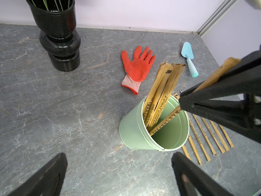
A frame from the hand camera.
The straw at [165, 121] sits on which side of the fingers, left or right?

right

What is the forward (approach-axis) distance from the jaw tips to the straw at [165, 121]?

approx. 0.084 meters

